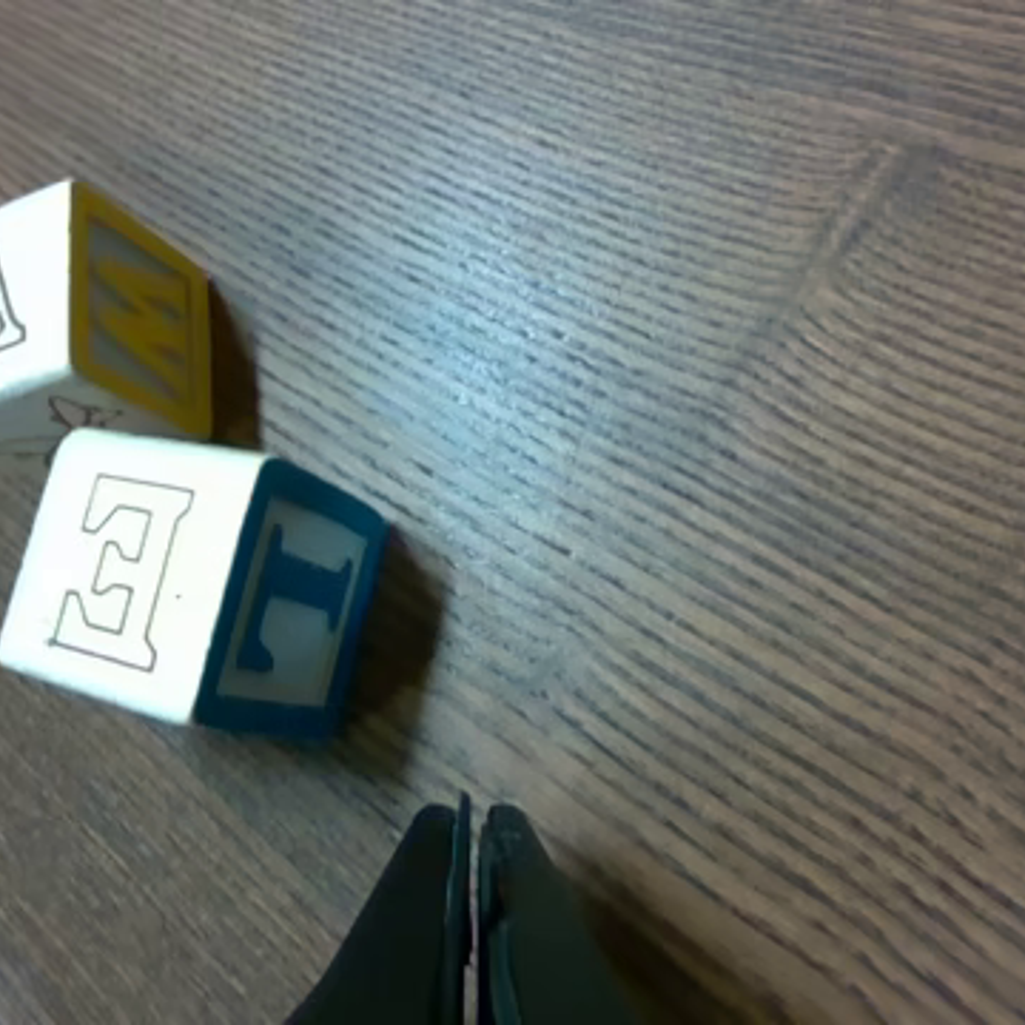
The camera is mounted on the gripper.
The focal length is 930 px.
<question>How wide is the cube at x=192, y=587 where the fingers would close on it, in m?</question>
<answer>0.041 m.</answer>
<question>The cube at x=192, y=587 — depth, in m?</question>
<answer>0.099 m.</answer>
